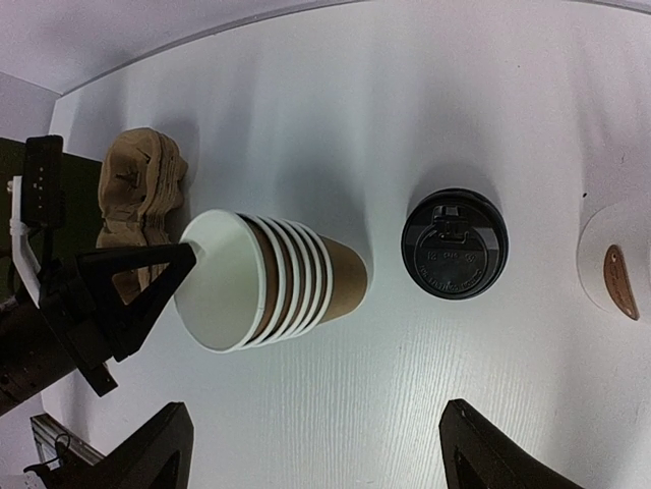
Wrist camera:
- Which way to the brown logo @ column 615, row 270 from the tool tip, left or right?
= right
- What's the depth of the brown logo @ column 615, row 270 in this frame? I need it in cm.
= 18.7
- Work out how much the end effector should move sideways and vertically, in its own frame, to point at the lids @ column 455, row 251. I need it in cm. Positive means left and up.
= [-11.1, -3.3]
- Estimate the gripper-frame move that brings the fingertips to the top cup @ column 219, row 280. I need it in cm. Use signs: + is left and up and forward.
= [6.5, -3.6, 13.7]
